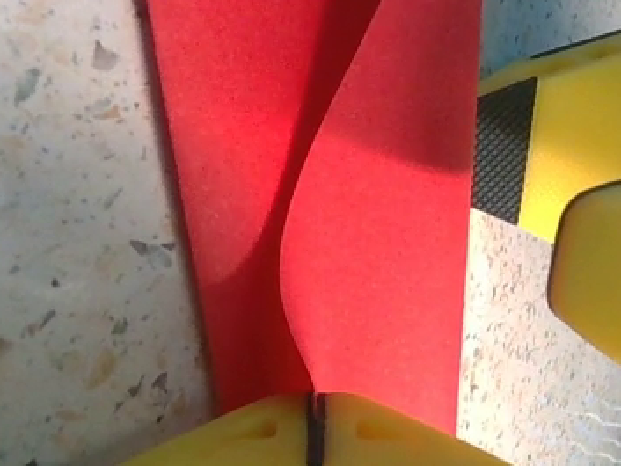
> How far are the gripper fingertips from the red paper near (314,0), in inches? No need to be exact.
Approximately 2 inches.
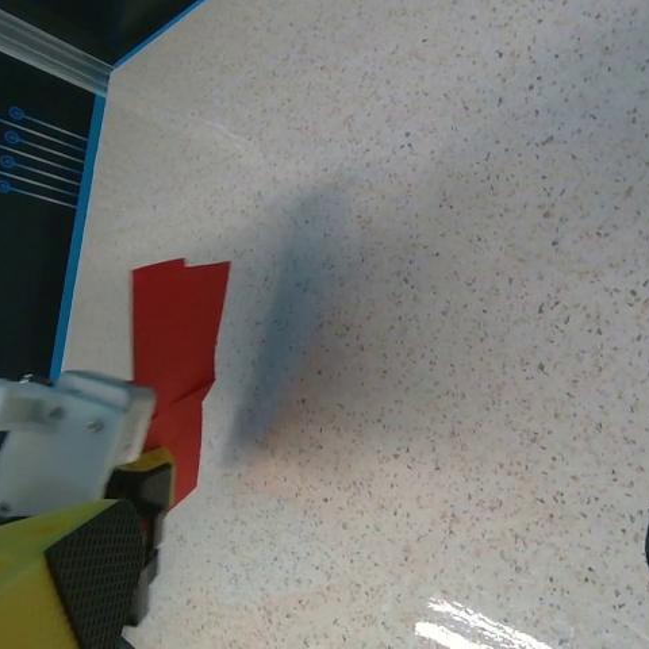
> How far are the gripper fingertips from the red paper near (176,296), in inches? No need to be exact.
Approximately 12 inches.
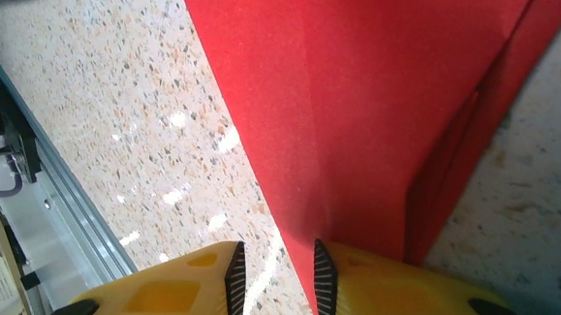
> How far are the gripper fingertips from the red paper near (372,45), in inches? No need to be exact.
Approximately 2 inches.
